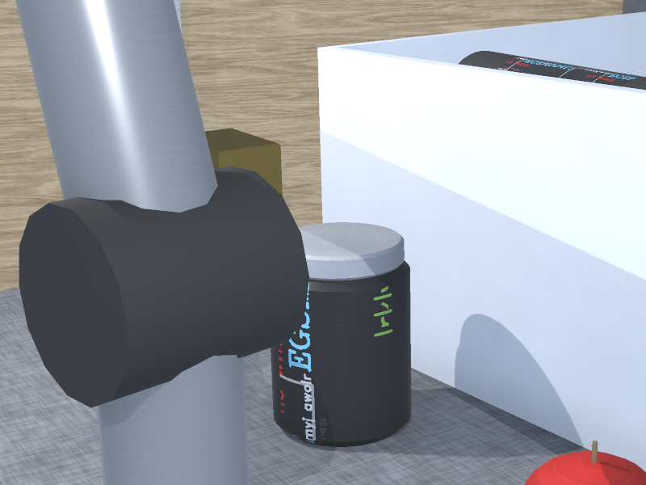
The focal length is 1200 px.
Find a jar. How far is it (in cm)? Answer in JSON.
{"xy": [348, 340], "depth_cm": 71.7}
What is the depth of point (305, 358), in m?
0.726
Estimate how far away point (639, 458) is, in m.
0.697
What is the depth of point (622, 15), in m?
1.056
